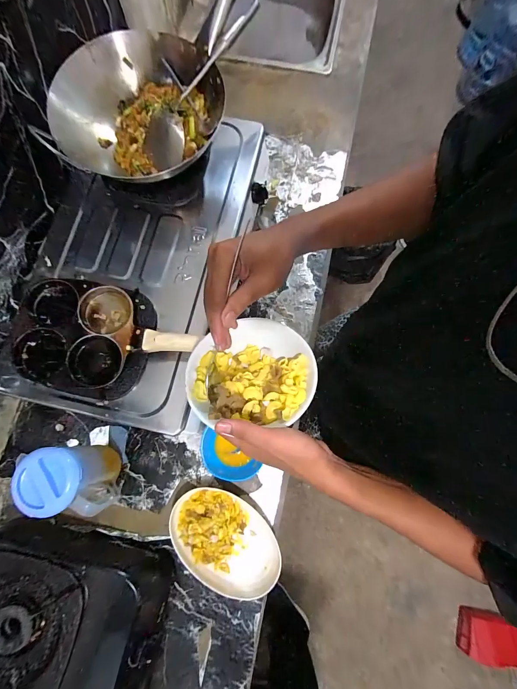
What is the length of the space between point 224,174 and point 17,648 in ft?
3.475

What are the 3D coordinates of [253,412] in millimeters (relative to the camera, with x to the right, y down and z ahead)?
(-7, 84, 341)

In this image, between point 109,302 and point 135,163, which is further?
point 135,163

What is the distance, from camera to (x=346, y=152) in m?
0.826

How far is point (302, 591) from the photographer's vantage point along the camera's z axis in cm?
124.9

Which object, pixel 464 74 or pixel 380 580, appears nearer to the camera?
pixel 380 580

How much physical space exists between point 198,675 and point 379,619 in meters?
1.211

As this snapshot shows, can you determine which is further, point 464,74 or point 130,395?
point 464,74

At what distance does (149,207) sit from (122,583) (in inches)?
28.64

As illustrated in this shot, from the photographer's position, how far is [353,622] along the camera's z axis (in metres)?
1.255

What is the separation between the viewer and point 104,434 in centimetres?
62.3

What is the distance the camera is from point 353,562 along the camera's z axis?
1.281 meters

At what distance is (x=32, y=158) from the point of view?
58.7 cm

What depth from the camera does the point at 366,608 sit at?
126.4cm

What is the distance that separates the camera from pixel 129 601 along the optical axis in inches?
18.56

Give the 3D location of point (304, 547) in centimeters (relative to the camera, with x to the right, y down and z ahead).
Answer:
(21.1, 94.8, 126.6)

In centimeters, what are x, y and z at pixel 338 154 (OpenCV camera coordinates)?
(21.3, -49.4, 82.7)

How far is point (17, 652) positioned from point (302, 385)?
0.641 metres

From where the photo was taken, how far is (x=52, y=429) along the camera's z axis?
63.3 cm

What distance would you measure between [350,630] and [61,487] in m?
1.563

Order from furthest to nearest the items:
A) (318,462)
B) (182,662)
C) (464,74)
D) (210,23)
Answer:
(464,74), (210,23), (182,662), (318,462)

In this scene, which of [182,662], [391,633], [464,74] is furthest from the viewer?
[464,74]

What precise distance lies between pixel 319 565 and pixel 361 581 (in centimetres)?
21.9
